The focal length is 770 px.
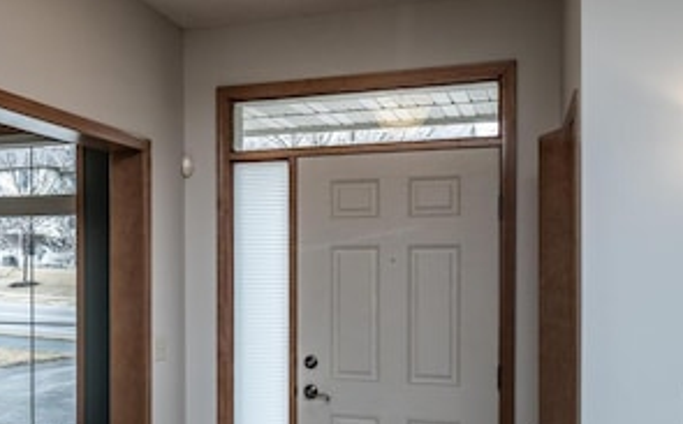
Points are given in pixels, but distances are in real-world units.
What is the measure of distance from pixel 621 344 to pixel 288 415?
1782 mm

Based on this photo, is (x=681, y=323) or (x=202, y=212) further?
(x=202, y=212)

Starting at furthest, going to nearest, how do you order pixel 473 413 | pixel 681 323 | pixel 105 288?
pixel 105 288, pixel 473 413, pixel 681 323

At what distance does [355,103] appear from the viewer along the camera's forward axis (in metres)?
3.78

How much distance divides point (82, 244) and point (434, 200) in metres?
2.17

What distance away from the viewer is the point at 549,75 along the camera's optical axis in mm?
3501

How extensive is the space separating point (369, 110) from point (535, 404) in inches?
60.4

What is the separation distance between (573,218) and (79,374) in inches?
118

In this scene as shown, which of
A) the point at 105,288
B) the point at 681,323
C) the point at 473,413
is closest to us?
the point at 681,323

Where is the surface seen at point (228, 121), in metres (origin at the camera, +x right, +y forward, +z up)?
(-0.57, 3.84, 0.44)

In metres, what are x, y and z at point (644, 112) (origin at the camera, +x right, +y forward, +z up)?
(0.87, 2.43, 0.28)

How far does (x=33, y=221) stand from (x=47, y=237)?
0.47 feet

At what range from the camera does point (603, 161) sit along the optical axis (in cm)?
244

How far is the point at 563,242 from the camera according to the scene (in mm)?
2885

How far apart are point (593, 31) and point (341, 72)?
1.46 metres

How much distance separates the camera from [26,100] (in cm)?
259

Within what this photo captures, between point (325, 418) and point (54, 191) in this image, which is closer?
point (325, 418)

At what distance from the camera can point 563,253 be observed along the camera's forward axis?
9.46ft

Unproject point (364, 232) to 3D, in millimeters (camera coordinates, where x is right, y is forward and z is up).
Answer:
(98, 3622, -104)

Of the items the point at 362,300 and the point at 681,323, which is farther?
the point at 362,300

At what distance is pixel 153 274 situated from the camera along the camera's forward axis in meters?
3.44

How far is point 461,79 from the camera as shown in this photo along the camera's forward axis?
11.8ft

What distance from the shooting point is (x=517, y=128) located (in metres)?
3.50
